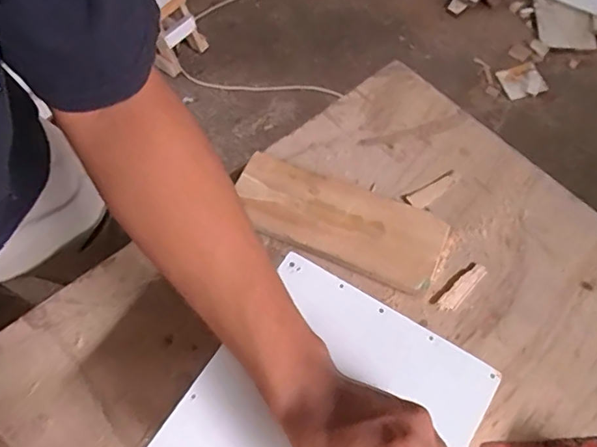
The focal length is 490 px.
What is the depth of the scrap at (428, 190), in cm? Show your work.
Opposite edges: (406, 203), (457, 175)
Real span ≈ 6.3 cm
Span in pixels = √((457 − 406)² + (203 − 175)²) = 58 px
Distance from the camera = focal length × real span / span in pixels = 490 × 6.3 / 58 = 53.2 cm
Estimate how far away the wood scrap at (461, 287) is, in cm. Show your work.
Opposite edges: (483, 266), (441, 310)
Real span ≈ 6.0 cm
Span in pixels = √((483 − 441)² + (310 − 266)²) = 61 px
Distance from the camera = focal length × real span / span in pixels = 490 × 6.0 / 61 = 48.2 cm
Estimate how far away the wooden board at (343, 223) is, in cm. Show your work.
Opposite edges: (236, 179), (440, 262)
Real span ≈ 22.8 cm
Span in pixels = √((440 − 236)² + (262 − 179)²) = 220 px
Distance from the camera = focal length × real span / span in pixels = 490 × 22.8 / 220 = 50.8 cm
